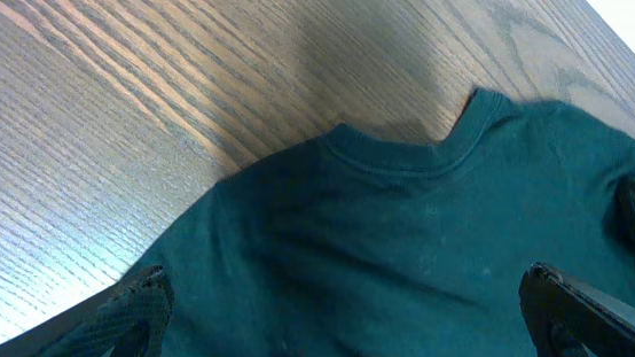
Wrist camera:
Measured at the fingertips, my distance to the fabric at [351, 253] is 16 cm.
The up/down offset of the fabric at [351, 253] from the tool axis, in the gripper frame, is 10 cm down.
